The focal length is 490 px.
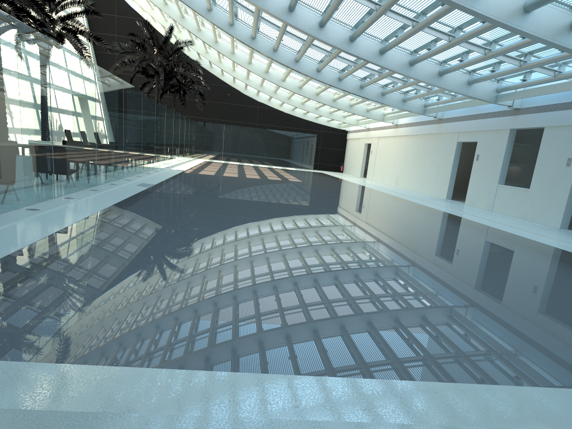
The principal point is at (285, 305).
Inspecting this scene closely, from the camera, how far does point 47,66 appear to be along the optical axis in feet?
26.7

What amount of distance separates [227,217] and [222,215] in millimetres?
132

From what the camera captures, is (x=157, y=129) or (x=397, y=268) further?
(x=157, y=129)

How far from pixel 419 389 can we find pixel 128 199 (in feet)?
28.8

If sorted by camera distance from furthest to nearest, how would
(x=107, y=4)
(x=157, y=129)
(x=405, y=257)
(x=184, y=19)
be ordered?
(x=107, y=4) → (x=184, y=19) → (x=157, y=129) → (x=405, y=257)

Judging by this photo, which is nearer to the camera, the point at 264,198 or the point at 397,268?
the point at 397,268

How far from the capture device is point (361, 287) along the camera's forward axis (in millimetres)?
5124

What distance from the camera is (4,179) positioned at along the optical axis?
6.91 m

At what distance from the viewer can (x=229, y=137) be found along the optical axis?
3669 cm

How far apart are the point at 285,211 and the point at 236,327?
25.0 ft

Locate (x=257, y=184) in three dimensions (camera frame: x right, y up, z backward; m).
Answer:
(-1.08, 4.53, -18.21)

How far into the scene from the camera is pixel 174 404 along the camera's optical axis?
2.45m

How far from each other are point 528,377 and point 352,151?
35.8 m

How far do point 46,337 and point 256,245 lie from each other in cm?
395

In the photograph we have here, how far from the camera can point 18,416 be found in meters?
2.18

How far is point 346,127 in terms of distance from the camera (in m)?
35.4

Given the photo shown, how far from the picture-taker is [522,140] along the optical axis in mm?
17279

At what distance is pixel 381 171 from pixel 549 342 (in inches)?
1054

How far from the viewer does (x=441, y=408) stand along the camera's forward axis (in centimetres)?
270

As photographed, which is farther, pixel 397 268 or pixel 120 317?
pixel 397 268

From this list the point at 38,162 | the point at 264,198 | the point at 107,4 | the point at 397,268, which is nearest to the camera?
the point at 397,268

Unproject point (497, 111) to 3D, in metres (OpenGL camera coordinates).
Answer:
(7.11, 6.48, -16.33)

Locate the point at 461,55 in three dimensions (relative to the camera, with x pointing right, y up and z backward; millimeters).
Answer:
(4848, 6909, -13482)
